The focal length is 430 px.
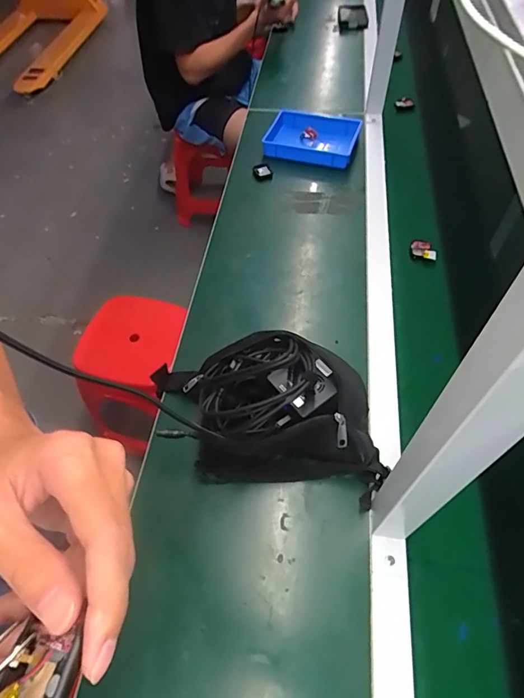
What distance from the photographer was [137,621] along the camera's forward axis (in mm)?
466

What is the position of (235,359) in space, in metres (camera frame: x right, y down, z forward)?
(-0.036, 0.015, 0.577)

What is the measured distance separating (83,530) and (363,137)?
3.374ft

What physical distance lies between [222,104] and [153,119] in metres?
1.106

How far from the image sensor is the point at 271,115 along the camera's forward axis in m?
1.010

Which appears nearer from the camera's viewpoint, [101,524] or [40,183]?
[101,524]

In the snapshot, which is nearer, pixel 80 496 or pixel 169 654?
pixel 80 496

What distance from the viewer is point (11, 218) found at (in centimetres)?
189.0

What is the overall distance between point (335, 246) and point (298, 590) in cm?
56.4

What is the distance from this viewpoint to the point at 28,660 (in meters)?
0.180

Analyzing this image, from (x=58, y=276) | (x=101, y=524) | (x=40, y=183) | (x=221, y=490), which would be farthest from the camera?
(x=40, y=183)

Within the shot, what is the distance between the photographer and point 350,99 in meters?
1.226

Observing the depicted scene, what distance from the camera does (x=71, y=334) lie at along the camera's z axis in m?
1.566

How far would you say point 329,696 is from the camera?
1.415 ft

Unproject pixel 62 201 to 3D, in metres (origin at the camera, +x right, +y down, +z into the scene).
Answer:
(-0.907, -0.671, 1.963)

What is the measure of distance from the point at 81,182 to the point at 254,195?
1.485m

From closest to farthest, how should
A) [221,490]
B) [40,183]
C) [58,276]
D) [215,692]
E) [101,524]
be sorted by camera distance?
[101,524] → [215,692] → [221,490] → [58,276] → [40,183]

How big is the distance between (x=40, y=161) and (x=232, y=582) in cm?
224.9

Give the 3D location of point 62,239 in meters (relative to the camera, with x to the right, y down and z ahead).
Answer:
(-0.868, -0.476, 1.879)

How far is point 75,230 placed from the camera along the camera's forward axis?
6.221 ft

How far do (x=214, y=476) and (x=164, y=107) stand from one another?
53.77 inches

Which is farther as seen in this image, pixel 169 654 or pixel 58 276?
pixel 58 276

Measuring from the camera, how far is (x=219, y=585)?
492 mm
